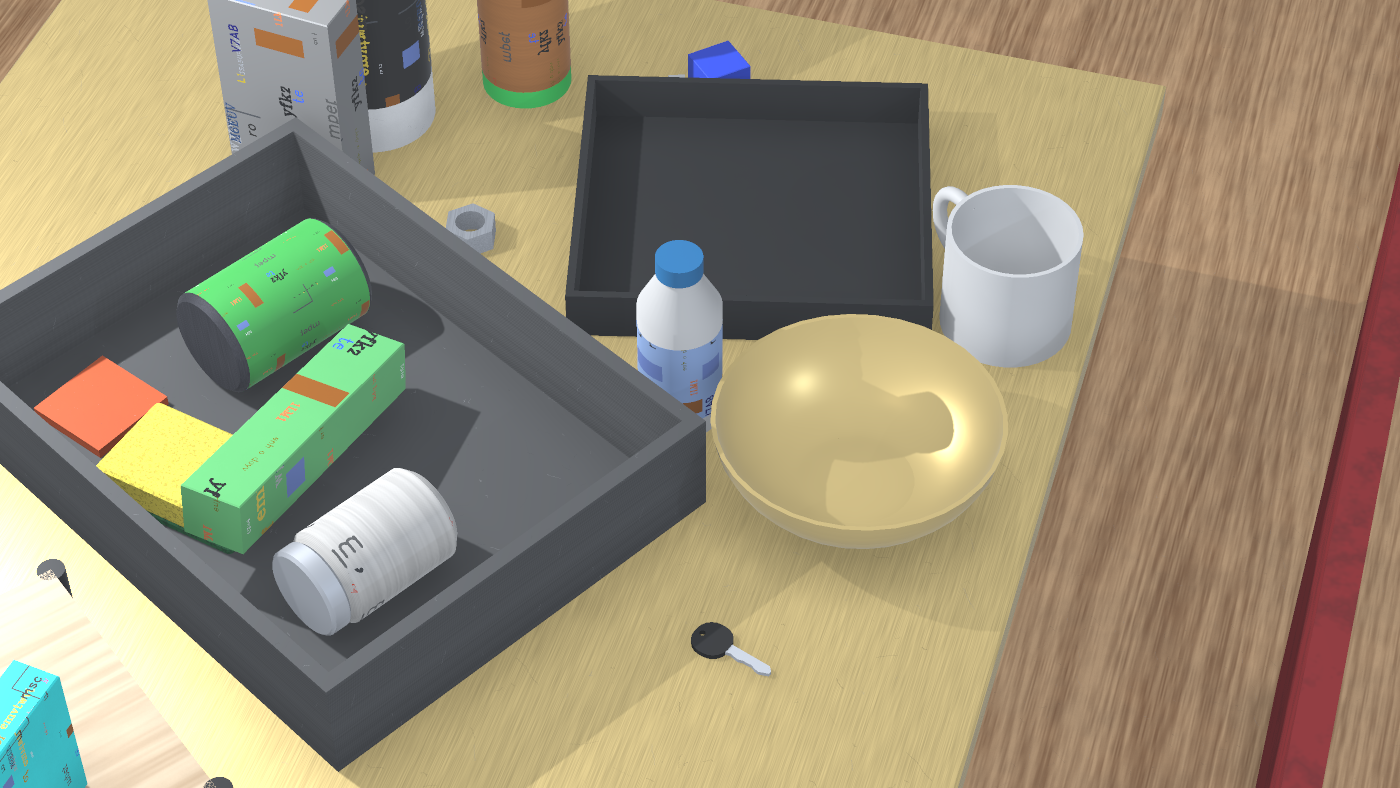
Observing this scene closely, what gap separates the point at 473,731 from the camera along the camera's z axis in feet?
5.502

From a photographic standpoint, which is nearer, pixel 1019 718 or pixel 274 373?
pixel 274 373

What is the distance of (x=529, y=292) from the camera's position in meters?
1.827

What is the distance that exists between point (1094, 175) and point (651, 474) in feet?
1.525

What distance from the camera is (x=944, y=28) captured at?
3.171 metres

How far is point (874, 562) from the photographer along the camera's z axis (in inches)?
69.58

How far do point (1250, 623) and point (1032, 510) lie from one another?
84.6cm

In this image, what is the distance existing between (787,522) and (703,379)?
0.131 m

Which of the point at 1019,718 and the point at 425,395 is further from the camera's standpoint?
the point at 1019,718

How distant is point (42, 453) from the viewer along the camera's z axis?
175.1 centimetres

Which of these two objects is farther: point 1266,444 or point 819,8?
point 819,8

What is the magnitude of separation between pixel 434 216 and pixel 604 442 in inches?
9.87

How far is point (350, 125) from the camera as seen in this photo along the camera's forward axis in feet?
6.409

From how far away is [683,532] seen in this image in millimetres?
1784

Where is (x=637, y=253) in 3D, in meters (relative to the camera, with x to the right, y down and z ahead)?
(-0.043, -0.097, 1.956)

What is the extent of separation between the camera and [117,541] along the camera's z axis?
5.687 feet

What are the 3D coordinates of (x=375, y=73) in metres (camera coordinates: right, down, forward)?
(-0.226, -0.223, 1.982)

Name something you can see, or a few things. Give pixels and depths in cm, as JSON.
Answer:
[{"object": "tile", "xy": [99, 405], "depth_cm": 184.7}, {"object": "mug", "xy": [1008, 244], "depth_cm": 192.1}]
